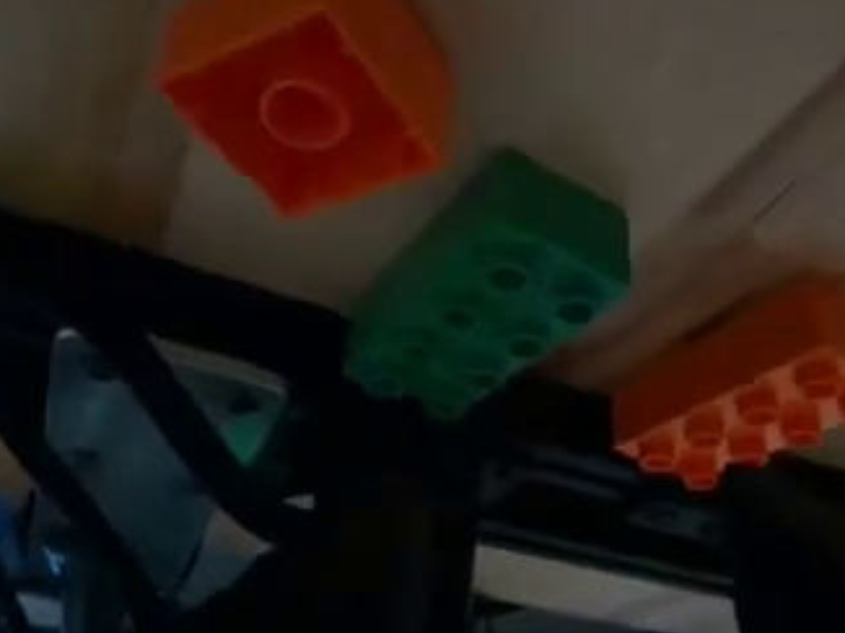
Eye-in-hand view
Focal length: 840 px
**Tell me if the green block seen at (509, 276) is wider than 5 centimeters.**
nope

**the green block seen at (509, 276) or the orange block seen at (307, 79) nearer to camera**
the orange block

